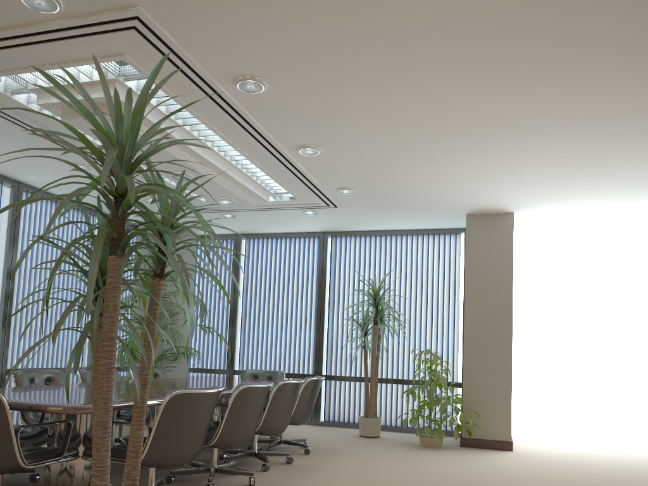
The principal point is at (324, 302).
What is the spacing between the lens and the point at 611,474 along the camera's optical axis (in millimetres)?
5749

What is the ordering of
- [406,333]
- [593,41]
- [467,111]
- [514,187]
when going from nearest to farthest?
1. [593,41]
2. [467,111]
3. [514,187]
4. [406,333]

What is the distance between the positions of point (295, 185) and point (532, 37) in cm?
351

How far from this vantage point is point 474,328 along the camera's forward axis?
724 cm

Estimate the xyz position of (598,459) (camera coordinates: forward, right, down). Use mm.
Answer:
(6620, 3262, 1867)

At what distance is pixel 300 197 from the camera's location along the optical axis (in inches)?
274

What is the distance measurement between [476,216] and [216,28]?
486cm

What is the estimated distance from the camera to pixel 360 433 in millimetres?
7652

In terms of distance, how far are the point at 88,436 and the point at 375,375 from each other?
4.44 metres

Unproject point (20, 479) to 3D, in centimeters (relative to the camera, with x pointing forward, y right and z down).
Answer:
(456, -248, 145)

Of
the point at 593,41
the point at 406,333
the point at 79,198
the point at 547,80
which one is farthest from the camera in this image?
the point at 406,333

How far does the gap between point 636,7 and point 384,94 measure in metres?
1.66

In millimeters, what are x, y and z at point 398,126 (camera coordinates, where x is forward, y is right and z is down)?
(4675, 628, -1470)

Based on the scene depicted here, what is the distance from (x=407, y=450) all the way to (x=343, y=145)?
12.1 ft

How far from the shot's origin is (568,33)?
3.25 m

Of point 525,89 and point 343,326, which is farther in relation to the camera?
point 343,326

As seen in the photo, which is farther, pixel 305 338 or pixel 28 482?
pixel 305 338

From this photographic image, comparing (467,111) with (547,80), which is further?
(467,111)

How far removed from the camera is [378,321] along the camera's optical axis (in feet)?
24.6

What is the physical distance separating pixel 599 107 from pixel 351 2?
222 cm

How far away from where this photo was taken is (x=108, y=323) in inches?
67.7

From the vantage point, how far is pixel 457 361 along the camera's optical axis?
8.19m

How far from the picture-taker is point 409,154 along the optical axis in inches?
208
